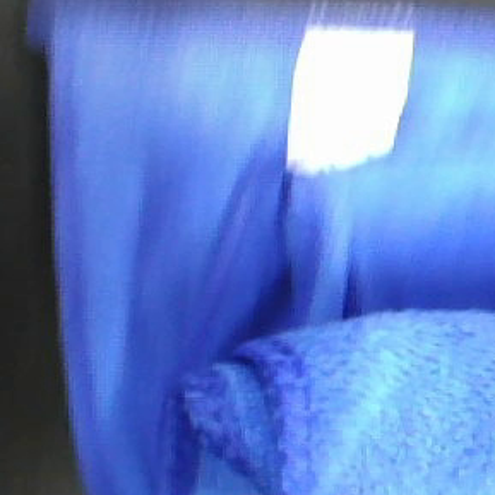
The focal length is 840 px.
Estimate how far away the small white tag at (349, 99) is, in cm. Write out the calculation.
Real size ≈ 3.1 cm
Opposite edges: (343, 168), (356, 28)
Apparent size = √((356 - 343)² + (168 - 28)²) = 141 px
Distance from the camera = focal length × real size / apparent size = 840 × 3.1 / 141 = 18.5 cm
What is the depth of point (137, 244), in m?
0.175
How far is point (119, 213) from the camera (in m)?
0.173
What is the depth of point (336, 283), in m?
0.187
